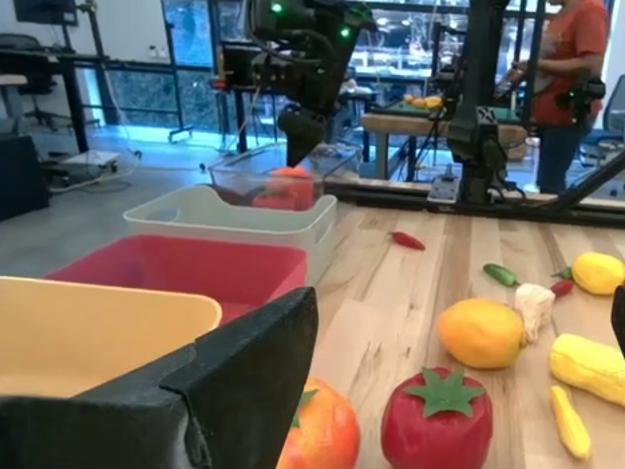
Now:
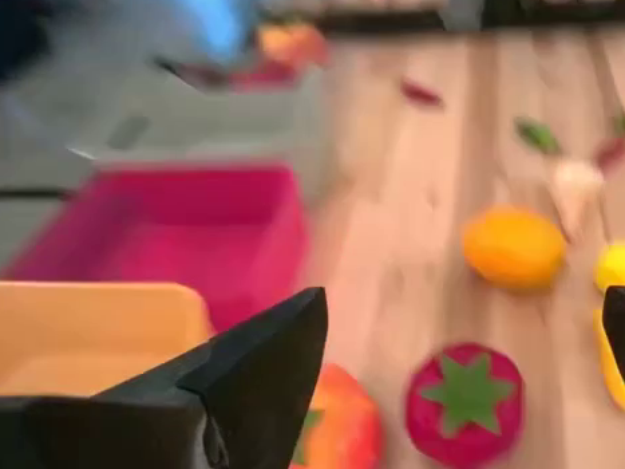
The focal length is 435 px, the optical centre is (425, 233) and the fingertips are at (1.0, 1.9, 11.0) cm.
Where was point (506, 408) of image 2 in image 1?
[478, 404]
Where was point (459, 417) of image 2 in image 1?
[438, 406]
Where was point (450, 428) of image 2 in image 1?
[430, 414]
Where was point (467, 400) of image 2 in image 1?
[445, 398]
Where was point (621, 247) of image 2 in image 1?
[570, 337]
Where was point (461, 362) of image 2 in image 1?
[439, 374]
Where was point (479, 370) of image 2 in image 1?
[455, 381]
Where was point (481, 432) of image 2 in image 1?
[458, 416]
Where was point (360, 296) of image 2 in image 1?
[343, 362]
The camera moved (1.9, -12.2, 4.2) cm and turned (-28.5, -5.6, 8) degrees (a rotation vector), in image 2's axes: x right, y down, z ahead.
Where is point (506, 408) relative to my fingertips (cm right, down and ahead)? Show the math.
Match in image 1: (478, 404)
Lens distortion: small
Corrected for the turn = (478, 404) rotated by (28.5, 5.6, -8) degrees = (526, 169)
Disparity in y = 169 - 408 = -239 px
Pixels from centre = 169 - 233 = -64 px
Depth = (focal length · move down - pixels from centre · move ahead) / disparity = (435 · (-12.2) - (-64) · 4.2) / (-239) = (-5307 - (-268.8)) / (-239) = -5038.2 / (-239) = 21.1 cm
Right of the camera = (x - centre x) · depth / focal length = (506 - 425) · 21.1 / 435 = 3.9 cm
Down from the camera = (y - centre y) · depth / focal length = (408 - 233) · 21.1 / 435 = 8.5 cm
Offset = (right, down, depth) - fingertips = (3.9, 8.5, 21.1) - (1.0, 1.9, 11.0) = (2.9, 6.6, 10.1) cm
Would closing now pinch that exact spot? no
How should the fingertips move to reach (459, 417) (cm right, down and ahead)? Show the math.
Match in image 1: (438, 406)
Lens distortion: small
Corrected for the turn = (438, 406) rotated by (28.5, 5.6, -8) degrees = (487, 176)
Disparity in y = 176 - 417 = -241 px
Pixels from centre = 176 - 233 = -57 px
Depth = (focal length · move down - pixels from centre · move ahead) / disparity = (435 · (-12.2) - (-57) · 4.2) / (-241) = (-5307 - (-239.4)) / (-241) = -5067.6 / (-241) = 21.0 cm
Right of the camera = (x - centre x) · depth / focal length = (459 - 425) · 21.0 / 435 = 1.6 cm
Down from the camera = (y - centre y) · depth / focal length = (417 - 233) · 21.0 / 435 = 8.9 cm
Offset = (right, down, depth) - fingertips = (1.6, 8.9, 21.0) - (1.0, 1.9, 11.0) = (0.6, 7.0, 10.0) cm
Would closing now pinch that exact spot? no
